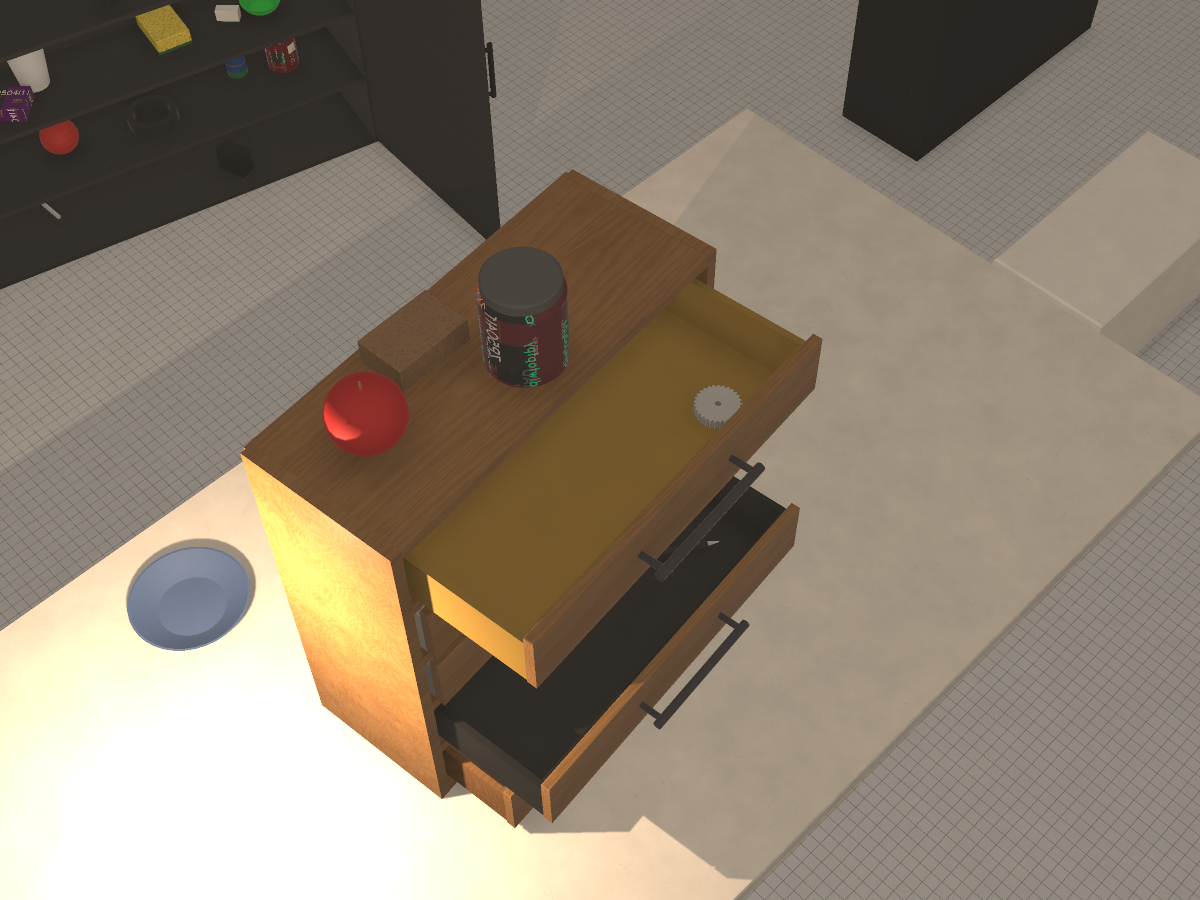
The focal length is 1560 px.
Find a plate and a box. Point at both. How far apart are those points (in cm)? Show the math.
Plate: at (188, 598), depth ≈ 202.6 cm
Box: at (414, 340), depth ≈ 156.2 cm
Difference in the image plane ≈ 46.0 cm
Depth difference = 202.6 - 156.2 = 46.4 cm
Total distance = √(difference in the image plane² + depth difference²) = √(46.0² + 46.4²) = 65.3 cm
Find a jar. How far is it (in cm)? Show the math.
Location: (523, 317)
Opposite edges: (520, 247), (525, 387)
Size in the image = √((525 - 520)² + (387 - 247)²) = 140 px
Physical size ≈ 13.9 cm
Distance from the camera = focal length · physical size / size in the image = 1560 · 13.9 / 140 = 154.9 cm
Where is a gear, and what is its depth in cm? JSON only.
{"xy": [716, 405], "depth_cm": 167.0}
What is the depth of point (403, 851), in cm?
182.0
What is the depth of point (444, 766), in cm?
181.2
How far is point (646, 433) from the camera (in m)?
1.65
